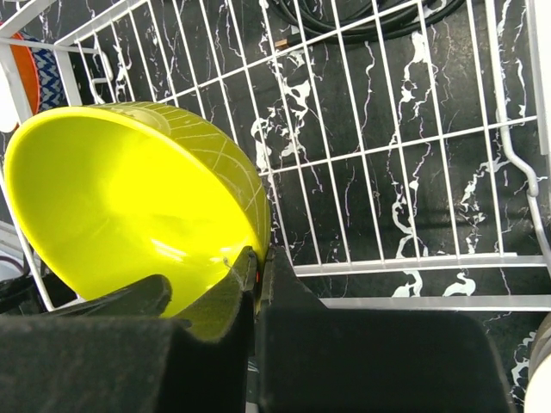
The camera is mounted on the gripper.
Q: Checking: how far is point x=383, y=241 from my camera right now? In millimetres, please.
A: Seen from the camera, point x=383, y=241 lies at a depth of 319 mm.
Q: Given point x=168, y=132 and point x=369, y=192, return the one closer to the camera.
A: Comparing point x=168, y=132 with point x=369, y=192, the nearer to the camera is point x=168, y=132.
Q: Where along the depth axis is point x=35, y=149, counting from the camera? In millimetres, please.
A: From the viewpoint of this photo, point x=35, y=149 is 143 mm away.
